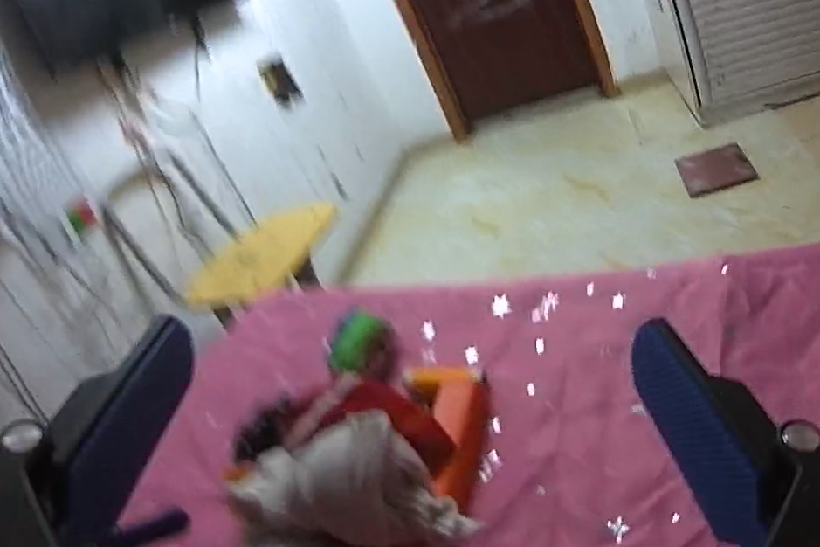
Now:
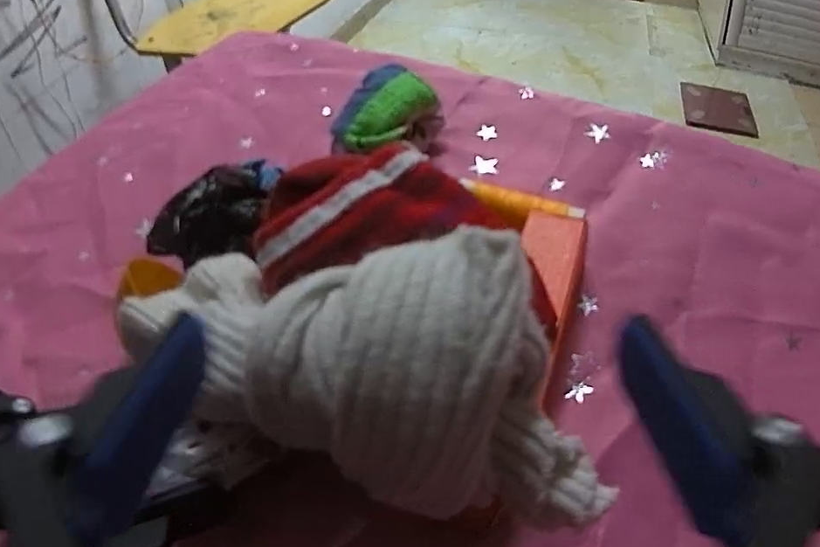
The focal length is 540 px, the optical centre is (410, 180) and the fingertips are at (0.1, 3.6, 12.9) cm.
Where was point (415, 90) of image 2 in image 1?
[366, 324]
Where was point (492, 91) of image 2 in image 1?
[429, 299]
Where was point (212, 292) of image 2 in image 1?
[262, 473]
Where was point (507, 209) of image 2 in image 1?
[427, 384]
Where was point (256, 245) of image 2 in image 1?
[280, 446]
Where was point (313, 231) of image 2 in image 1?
[305, 432]
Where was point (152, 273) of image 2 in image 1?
[238, 472]
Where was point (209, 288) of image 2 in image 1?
[262, 471]
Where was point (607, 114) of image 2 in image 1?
[509, 286]
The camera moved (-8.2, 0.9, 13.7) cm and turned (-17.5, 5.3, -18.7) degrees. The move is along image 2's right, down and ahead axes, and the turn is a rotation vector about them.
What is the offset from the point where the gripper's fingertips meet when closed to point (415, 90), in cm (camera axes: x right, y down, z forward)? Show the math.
In image 1: (366, 324)
Lens distortion: small
With the camera's turn undone = (366, 324) rotated by (17.5, -5.3, 18.7) degrees = (301, 130)
Parallax in x = 301 - 415 = -114 px
Pixels from centre = 301 - 410 = -109 px
Depth = (focal length * move right - pixels from centre * move ahead) / parallax = (540 * (-8.2) - (-109) * 13.7) / (-114) = (-4428 - (-1493.3)) / (-114) = -2934.7 / (-114) = 25.7 cm
Right of the camera = (x - centre x) * depth / focal length = (415 - 410) * 25.7 / 540 = 0.2 cm
Down from the camera = (y - centre y) * depth / focal length = (90 - 180) * 25.7 / 540 = -4.3 cm
Offset = (right, down, depth) - fingertips = (0.2, -4.3, 25.7) - (0.1, 3.6, 12.9) = (0.1, -7.9, 12.8) cm
Would the fingertips close on that exact spot? no
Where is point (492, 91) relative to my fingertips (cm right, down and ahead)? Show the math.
In image 1: (429, 299)
Lens distortion: small
With the camera's turn undone = (429, 299) rotated by (17.5, -5.3, 18.7) degrees = (368, 127)
Parallax in x = 368 - 492 = -124 px
Pixels from centre = 368 - 410 = -42 px
Depth = (focal length * move right - pixels from centre * move ahead) / parallax = (540 * (-8.2) - (-42) * 13.7) / (-124) = (-4428 - (-575.4)) / (-124) = -3852.6 / (-124) = 31.1 cm
Right of the camera = (x - centre x) * depth / focal length = (492 - 410) * 31.1 / 540 = 4.7 cm
Down from the camera = (y - centre y) * depth / focal length = (91 - 180) * 31.1 / 540 = -5.1 cm
Offset = (right, down, depth) - fingertips = (4.7, -5.1, 31.1) - (0.1, 3.6, 12.9) = (4.6, -8.7, 18.2) cm
Would the fingertips close on that exact spot? no
